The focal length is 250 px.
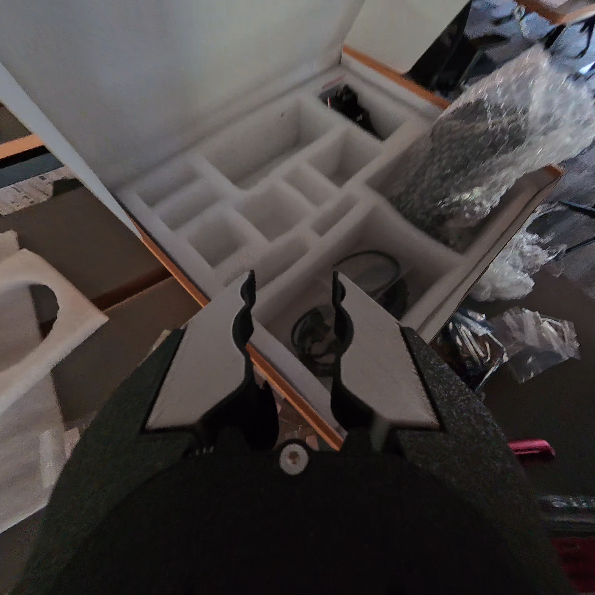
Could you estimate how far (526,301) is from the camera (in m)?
0.281

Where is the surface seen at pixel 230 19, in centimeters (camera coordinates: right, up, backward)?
(-4.8, 19.8, -17.7)

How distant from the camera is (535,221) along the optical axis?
170.5 centimetres

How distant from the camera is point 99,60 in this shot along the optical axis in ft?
0.482

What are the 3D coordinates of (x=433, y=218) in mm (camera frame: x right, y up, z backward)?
(128, 74, -236)

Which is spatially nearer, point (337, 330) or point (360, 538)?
point (360, 538)

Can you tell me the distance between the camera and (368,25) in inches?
10.83

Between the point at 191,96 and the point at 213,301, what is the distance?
21.0 cm

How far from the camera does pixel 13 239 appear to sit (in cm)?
27.5

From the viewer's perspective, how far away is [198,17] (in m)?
0.162

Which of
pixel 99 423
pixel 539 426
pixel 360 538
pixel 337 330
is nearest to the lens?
pixel 360 538

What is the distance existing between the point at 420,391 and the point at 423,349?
0.018 m

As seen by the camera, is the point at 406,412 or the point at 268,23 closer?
the point at 406,412

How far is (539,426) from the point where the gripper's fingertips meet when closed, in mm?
278

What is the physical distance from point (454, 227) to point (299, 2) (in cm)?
23.1

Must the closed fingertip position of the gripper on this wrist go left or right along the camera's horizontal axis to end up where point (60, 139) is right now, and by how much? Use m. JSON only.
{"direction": "left", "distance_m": 0.117}

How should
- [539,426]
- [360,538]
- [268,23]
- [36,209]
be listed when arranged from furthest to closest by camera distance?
[36,209], [539,426], [268,23], [360,538]

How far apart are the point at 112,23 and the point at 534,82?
0.291 metres

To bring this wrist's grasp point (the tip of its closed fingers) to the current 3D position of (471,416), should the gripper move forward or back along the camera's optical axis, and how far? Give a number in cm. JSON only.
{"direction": "back", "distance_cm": 8.9}

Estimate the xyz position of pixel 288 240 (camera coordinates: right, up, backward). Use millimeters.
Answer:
(-8, 49, -218)

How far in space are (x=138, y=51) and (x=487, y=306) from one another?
0.372 m

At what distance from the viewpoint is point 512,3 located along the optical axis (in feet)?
9.395

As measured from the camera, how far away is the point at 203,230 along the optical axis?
0.219 meters

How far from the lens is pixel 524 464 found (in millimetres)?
223

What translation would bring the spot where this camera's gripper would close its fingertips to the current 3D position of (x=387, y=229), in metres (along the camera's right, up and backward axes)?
(0.087, 0.051, -0.089)

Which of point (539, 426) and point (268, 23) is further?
point (539, 426)

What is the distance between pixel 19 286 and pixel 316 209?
305 millimetres
